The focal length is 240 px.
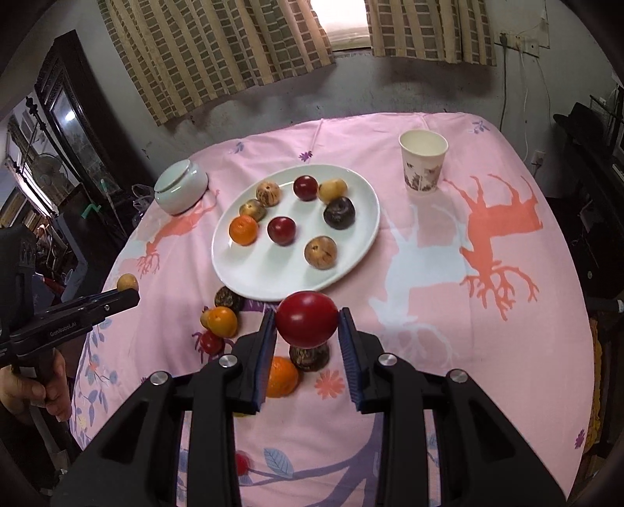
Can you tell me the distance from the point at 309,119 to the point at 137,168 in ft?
3.857

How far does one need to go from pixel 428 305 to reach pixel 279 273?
0.196 m

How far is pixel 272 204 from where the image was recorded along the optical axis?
40.4 centimetres

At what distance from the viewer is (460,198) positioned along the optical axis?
30.4cm

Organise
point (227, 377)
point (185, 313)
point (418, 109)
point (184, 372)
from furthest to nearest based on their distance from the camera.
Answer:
point (418, 109) → point (185, 313) → point (184, 372) → point (227, 377)

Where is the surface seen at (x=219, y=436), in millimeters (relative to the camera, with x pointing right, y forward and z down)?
(-22, 43, 44)

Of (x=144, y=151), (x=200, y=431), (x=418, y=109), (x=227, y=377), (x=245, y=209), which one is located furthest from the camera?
(x=144, y=151)

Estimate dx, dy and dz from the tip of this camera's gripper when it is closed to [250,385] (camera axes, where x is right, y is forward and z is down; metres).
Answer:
(-0.020, -0.062, 0.005)

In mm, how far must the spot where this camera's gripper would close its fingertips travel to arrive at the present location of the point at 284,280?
190

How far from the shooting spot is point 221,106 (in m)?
0.946

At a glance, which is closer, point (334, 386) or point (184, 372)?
point (334, 386)

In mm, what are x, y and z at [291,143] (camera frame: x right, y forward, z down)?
(-40, 515, -259)

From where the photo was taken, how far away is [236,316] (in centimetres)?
31.1

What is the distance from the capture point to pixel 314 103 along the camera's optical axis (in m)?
0.906

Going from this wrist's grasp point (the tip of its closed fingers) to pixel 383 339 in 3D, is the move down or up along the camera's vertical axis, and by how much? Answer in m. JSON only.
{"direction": "down", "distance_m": 0.055}

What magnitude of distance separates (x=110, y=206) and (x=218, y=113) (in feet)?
3.549

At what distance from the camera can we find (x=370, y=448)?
0.583 ft

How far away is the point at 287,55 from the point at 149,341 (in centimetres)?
95.4

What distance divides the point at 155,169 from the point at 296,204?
1442 millimetres

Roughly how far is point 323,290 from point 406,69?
951mm

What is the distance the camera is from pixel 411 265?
280 millimetres

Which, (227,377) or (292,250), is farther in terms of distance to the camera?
(292,250)

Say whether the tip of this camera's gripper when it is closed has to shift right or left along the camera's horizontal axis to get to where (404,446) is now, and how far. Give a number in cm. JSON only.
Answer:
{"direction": "right", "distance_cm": 2.1}

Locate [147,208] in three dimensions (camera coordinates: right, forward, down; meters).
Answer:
(-0.892, 1.085, -0.257)

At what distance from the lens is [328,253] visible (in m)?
0.285

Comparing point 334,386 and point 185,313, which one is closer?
point 334,386

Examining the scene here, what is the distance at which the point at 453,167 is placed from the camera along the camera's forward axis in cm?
34.3
